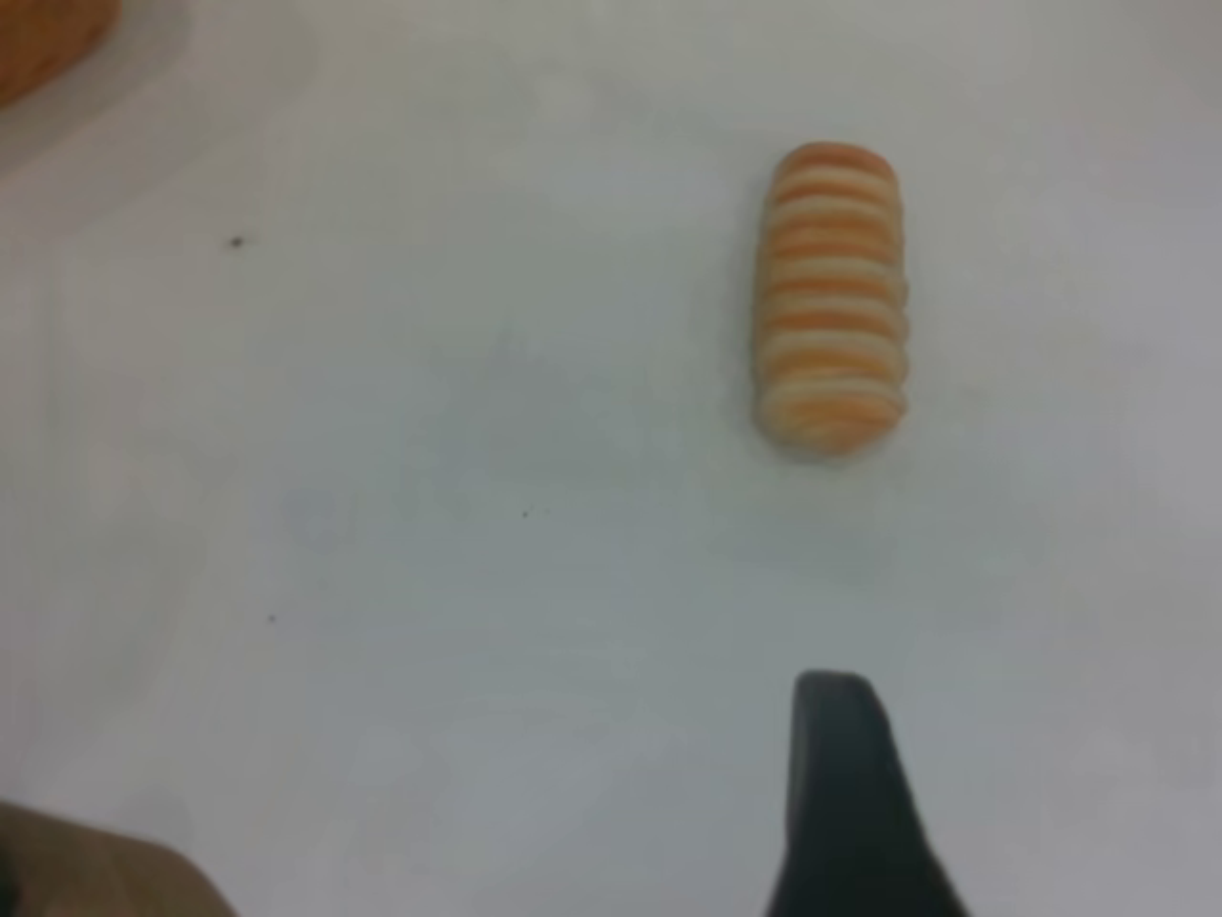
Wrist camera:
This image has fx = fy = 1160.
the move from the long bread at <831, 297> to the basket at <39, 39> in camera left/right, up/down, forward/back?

Left by 33.4 cm, up by 11.6 cm, forward by 3.6 cm

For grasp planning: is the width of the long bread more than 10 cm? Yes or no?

No

